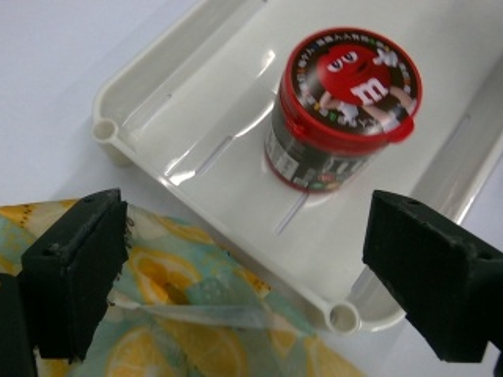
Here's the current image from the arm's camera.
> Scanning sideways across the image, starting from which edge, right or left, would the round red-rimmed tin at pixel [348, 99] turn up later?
left
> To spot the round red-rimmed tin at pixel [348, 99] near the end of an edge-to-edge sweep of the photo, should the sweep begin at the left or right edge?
left
